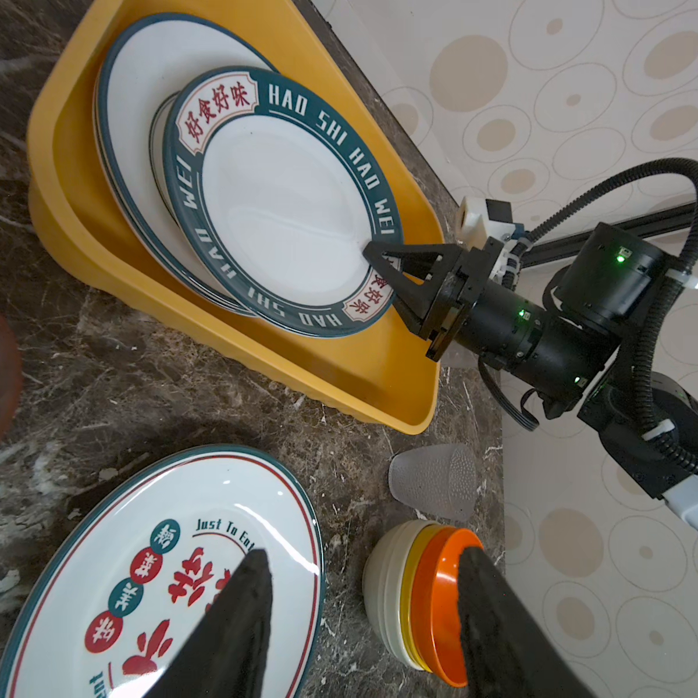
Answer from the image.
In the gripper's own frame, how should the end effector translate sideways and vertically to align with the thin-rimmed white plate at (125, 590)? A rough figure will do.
13 centimetres left, then 12 centimetres down
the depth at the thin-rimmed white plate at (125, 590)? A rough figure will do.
roughly 22 centimetres
